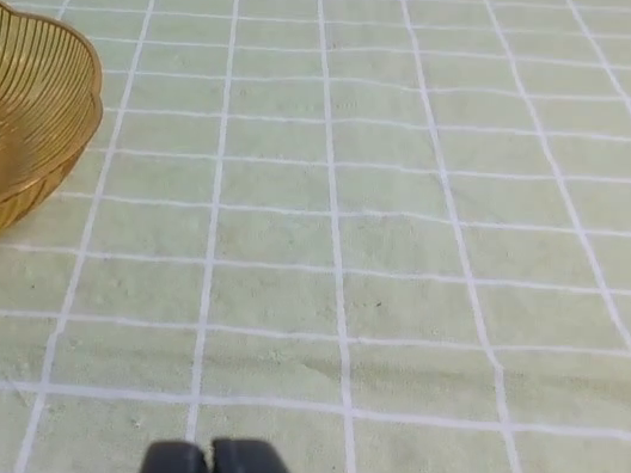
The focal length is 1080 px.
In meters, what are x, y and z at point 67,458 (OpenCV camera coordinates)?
(-0.072, 0.065, 0.311)

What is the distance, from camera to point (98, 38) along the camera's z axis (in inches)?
22.17

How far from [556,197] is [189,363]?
18.9 cm

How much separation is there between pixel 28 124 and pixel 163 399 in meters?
0.18

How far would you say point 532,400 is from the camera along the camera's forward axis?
356 mm

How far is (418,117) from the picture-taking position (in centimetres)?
51.5

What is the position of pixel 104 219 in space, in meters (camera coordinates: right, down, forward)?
(-0.082, -0.007, 0.418)

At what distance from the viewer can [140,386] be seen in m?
0.34

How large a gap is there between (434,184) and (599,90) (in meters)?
0.14

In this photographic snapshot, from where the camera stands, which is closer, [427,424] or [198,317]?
[427,424]

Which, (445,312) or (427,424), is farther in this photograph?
(445,312)

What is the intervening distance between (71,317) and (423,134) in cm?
20.3

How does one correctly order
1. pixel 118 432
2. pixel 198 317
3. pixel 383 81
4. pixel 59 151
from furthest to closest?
pixel 383 81 > pixel 59 151 > pixel 198 317 > pixel 118 432

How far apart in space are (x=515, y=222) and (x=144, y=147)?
0.16 metres

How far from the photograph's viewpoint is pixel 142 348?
0.36 meters

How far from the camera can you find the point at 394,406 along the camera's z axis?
346 mm

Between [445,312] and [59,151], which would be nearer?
[445,312]

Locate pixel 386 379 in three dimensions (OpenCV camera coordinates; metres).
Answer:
(0.023, 0.046, 0.357)

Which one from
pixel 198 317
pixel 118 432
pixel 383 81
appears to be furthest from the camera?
pixel 383 81

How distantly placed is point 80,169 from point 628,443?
9.32 inches

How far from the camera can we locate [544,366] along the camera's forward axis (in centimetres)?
37.2

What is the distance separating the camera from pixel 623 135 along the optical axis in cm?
51.8

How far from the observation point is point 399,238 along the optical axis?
427mm
